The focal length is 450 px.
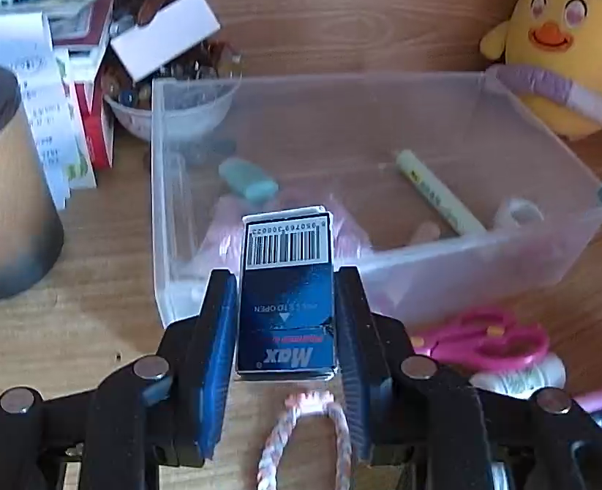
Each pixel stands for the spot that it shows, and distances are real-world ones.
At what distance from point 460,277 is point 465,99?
197 millimetres

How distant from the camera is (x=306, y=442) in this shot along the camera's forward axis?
20.5 cm

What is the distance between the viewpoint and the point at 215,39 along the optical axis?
15.31 inches

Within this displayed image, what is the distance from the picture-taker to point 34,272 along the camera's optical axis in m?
0.24

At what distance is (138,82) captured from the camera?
29.8 centimetres

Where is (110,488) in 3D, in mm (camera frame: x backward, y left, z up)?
(-55, 27, -37)

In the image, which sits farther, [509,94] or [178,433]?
[509,94]

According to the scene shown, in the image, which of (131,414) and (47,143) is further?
(47,143)

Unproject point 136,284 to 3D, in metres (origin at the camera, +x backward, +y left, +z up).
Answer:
(-0.258, 0.099, -0.026)

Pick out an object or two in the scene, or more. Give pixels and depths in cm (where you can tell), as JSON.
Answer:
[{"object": "dark blue Max staple box", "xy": [284, 297], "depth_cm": 12.3}, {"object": "yellow plush chick", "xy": [576, 56], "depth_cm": 32.8}, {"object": "clear plastic bin", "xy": [169, 208]}, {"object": "small tape ring", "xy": [517, 212]}]

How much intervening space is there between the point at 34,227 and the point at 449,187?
11.72 inches

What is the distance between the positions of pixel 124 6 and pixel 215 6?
11.0 cm

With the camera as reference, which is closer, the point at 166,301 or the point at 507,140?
the point at 166,301

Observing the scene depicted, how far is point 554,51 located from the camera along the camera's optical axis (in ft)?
1.13

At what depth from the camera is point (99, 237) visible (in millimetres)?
278

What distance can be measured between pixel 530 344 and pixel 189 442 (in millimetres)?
199

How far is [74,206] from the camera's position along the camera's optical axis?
294mm

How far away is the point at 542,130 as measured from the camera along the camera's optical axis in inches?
10.60
